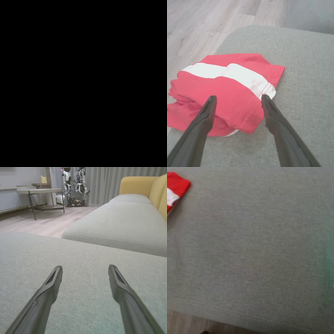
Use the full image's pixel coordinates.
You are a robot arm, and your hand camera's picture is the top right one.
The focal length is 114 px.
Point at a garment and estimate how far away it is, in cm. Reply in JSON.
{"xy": [229, 93], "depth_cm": 14.9}
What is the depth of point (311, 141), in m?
0.150
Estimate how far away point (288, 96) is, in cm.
18.7
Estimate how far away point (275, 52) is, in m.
0.245
